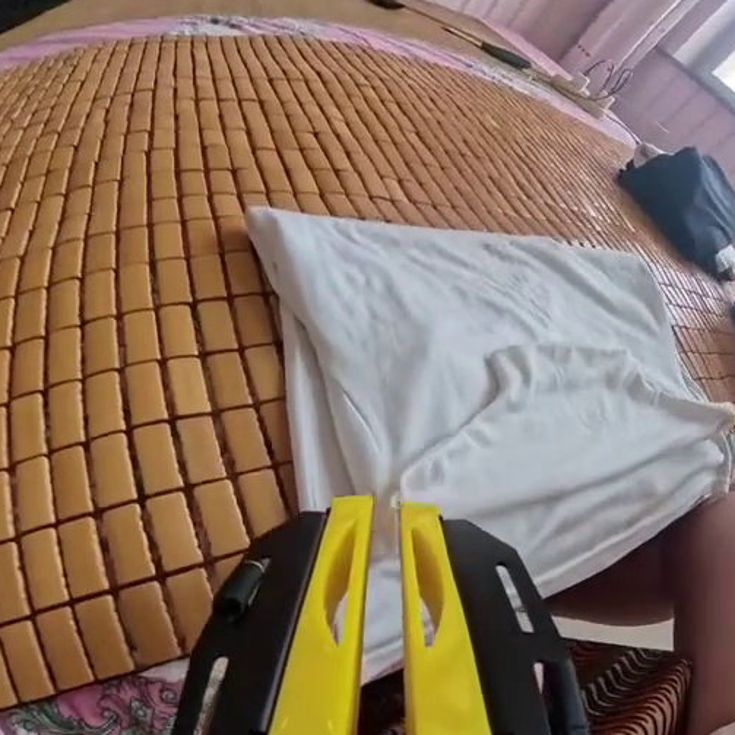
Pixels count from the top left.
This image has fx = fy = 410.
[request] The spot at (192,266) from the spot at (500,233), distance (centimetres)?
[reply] 31.7 cm
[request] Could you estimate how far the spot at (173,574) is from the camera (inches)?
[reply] 7.0 in
